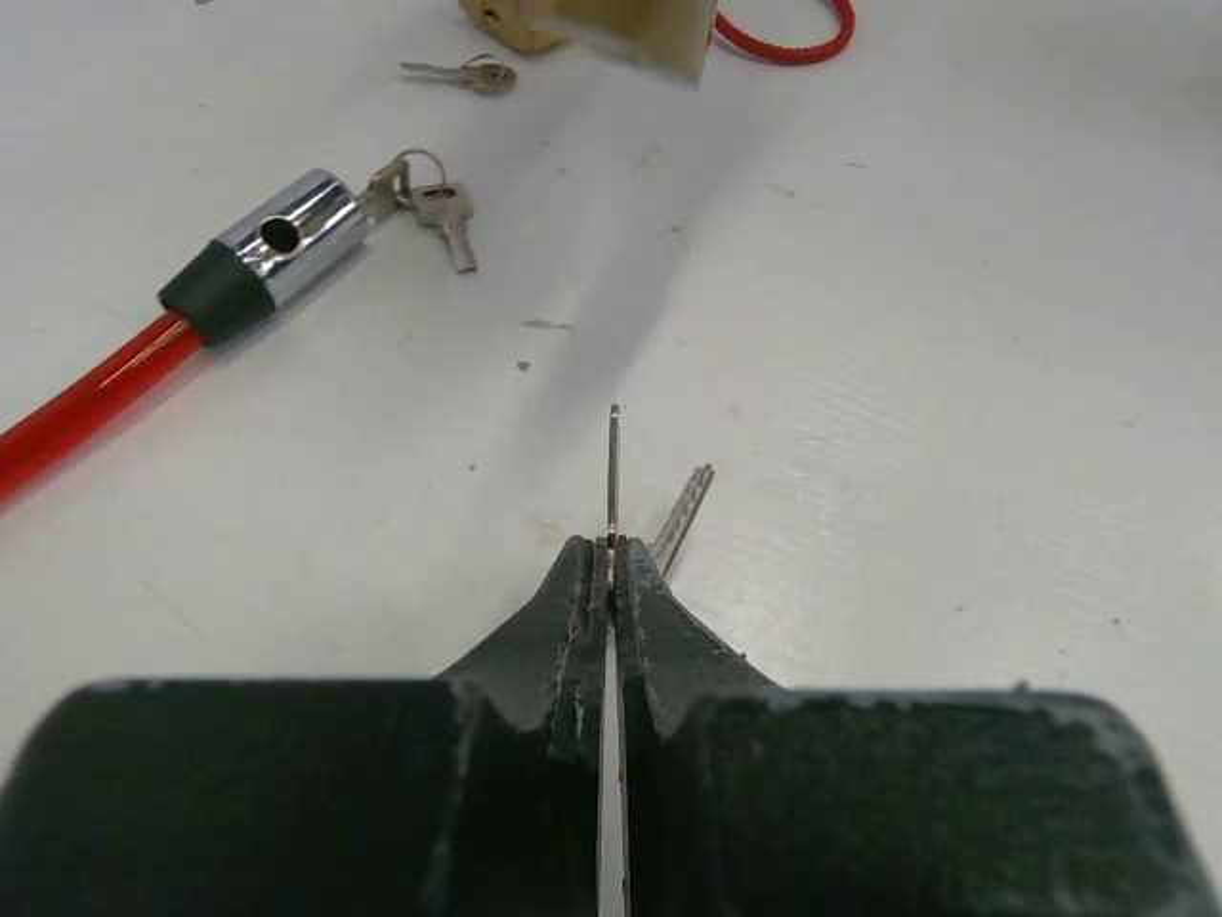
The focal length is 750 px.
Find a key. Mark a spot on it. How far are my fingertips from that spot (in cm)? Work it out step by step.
Where the fingertips would meet: at (612, 557), depth ≈ 14.9 cm
Key: at (489, 77), depth ≈ 28.2 cm
Ahead = object depth − fingertip depth = 28.2 − 14.9 = 13.3 cm
Right of the fingertips ≈ -4.6 cm
Down from the fingertips ≈ -16.6 cm
Distance = √(ahead² + right² + down²) = √(13.3² + (-4.6)² + (-16.6)²) = 21.8 cm
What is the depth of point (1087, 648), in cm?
17.1
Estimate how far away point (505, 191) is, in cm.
25.2
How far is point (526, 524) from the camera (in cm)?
18.8
